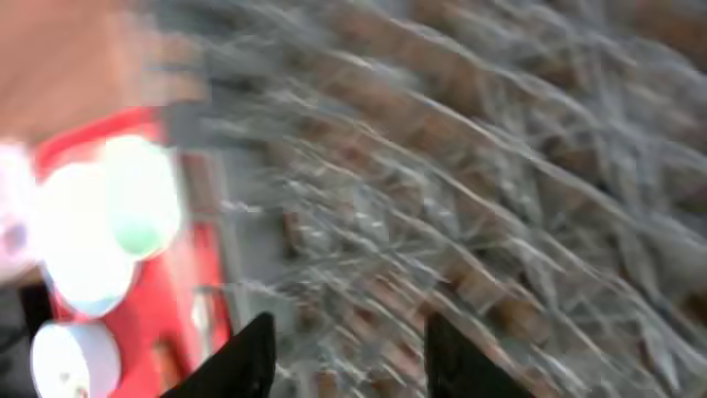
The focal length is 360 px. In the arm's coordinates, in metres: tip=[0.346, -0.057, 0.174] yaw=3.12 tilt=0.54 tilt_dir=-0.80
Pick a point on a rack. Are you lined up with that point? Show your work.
Rack: at (497, 166)
Spot straight below the gripper: (447, 234)
Error right in the image ≈ 0.032 m
Error up in the image ≈ 0.048 m
Image right, in the arm's axes = (cos(yaw), sin(yaw)) = (cos(3.12), sin(3.12)) = (-1.000, 0.022)
Image up, in the arm's axes = (-sin(yaw), cos(yaw)) = (-0.022, -1.000)
Move = error right * image right + error up * image up = 0.032 * (-1.000, 0.022) + 0.048 * (-0.022, -1.000) = (-0.033, -0.047) m
Target = tip + move = (0.346, -0.057) + (-0.033, -0.047) = (0.313, -0.104) m
Distance to move = sqrt((-0.033)^2 + (-0.047)^2) = 0.057 m
Lined up (within 0.02 m)? 0.057 >= 0.02, so no
